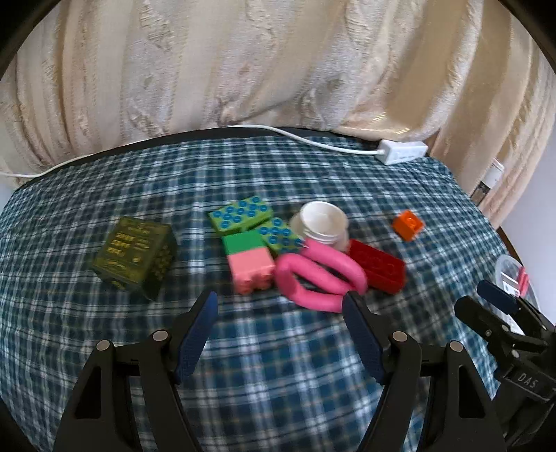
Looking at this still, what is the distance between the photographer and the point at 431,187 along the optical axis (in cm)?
34.8

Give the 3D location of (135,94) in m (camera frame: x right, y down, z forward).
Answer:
(-0.250, -0.246, 0.249)

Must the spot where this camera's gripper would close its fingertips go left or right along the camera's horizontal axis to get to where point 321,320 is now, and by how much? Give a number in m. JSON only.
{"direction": "right", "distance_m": 0.036}

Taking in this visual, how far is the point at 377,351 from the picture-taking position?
2.58 inches

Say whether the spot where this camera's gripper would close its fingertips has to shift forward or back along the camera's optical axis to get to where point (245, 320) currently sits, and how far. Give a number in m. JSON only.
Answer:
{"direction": "forward", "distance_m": 0.030}

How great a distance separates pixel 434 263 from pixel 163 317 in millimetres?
305

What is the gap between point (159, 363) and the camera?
5.6cm

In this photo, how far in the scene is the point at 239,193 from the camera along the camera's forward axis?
0.256m

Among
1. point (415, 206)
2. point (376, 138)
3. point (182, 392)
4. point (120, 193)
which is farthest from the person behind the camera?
point (376, 138)

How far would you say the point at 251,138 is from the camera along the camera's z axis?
1.180ft

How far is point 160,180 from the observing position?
25.9 cm

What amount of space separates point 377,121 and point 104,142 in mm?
569

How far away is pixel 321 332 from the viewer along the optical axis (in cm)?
16.1

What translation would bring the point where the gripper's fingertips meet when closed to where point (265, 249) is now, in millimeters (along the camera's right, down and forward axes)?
(-10, -24, 41)

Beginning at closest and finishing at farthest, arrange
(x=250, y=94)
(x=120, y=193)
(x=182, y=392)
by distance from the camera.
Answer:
(x=182, y=392) < (x=120, y=193) < (x=250, y=94)

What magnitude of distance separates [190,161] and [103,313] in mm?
242

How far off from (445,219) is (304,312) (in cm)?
30.2

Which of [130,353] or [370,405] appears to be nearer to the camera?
[130,353]

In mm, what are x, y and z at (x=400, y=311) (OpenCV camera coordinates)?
(121, 75, 178)

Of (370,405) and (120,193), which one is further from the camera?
(120,193)

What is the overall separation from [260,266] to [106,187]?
0.907ft

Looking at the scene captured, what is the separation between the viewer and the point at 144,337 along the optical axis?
135 mm

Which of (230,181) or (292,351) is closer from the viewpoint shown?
(292,351)

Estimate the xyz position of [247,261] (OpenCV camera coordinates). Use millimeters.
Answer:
(-23, 20, 163)

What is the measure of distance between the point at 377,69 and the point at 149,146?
0.443m

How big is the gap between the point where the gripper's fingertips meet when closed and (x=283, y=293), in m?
0.036

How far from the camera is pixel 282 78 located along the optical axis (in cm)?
28.3
